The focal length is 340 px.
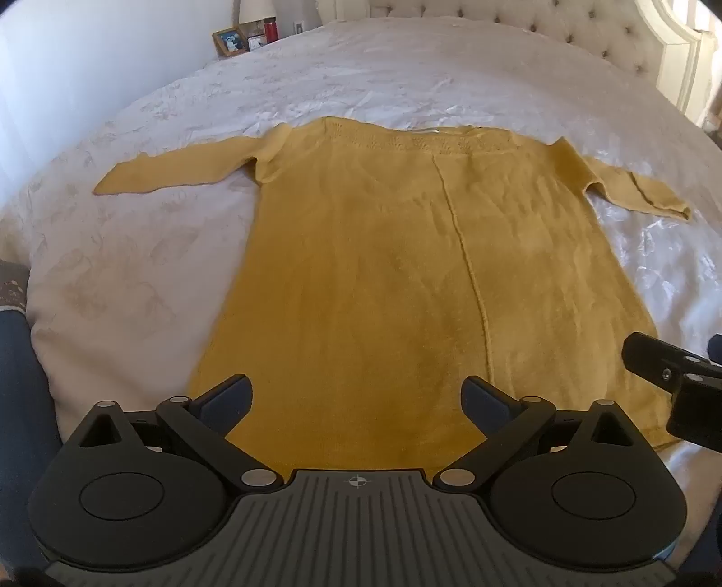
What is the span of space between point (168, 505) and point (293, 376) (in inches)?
7.08

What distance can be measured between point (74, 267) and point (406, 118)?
522mm

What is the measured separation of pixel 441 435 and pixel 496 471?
0.477ft

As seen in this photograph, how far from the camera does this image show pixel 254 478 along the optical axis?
6.0cm

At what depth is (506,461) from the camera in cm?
6.4

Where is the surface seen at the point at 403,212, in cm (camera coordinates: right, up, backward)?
(4.7, 9.0, -32.2)

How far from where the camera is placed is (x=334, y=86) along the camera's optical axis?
0.580 meters

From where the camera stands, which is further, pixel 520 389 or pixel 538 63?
pixel 538 63

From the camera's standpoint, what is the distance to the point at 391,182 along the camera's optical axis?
1.167 ft

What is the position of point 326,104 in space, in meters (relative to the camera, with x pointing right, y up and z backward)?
(-0.052, 0.352, -0.518)

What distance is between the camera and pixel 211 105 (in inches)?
22.21

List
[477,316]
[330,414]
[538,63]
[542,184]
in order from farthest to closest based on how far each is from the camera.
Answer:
[538,63], [542,184], [477,316], [330,414]

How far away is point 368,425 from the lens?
20.5cm

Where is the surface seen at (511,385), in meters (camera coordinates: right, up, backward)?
(0.109, -0.057, -0.214)

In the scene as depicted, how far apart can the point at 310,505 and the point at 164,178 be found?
49.0 centimetres

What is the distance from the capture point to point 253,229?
32.0cm

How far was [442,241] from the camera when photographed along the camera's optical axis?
0.970 feet

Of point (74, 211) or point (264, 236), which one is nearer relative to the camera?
point (264, 236)

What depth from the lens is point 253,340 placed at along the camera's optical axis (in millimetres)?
245

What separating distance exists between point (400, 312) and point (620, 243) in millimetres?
290

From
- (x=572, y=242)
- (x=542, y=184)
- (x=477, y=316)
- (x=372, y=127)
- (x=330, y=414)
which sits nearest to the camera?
(x=330, y=414)

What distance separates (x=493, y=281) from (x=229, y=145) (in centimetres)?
40.8

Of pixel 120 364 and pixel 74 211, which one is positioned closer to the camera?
pixel 120 364
